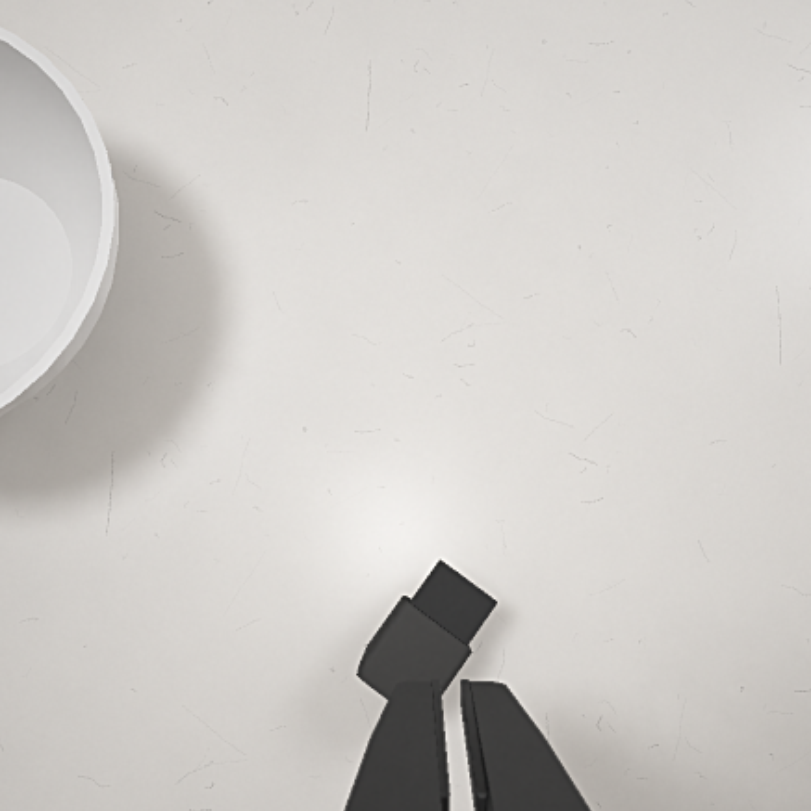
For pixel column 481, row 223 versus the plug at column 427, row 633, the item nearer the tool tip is the plug at column 427, row 633.
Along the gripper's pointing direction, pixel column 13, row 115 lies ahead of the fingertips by 3.7 inches.
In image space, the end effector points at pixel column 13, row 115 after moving up.
